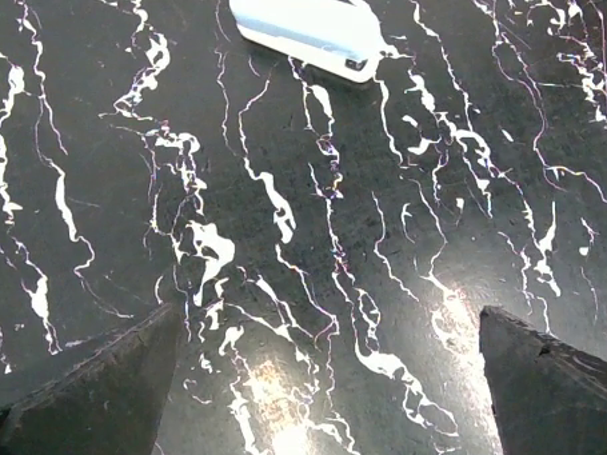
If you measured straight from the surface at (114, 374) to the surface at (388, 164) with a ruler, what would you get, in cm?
28.7
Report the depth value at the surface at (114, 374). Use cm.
10.6
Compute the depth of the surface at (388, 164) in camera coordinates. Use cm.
36.5
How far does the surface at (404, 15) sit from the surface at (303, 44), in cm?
8.6
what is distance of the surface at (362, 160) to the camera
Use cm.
36.7
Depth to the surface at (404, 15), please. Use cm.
38.2
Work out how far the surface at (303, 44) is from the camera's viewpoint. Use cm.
35.4
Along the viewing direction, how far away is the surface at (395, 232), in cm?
35.8
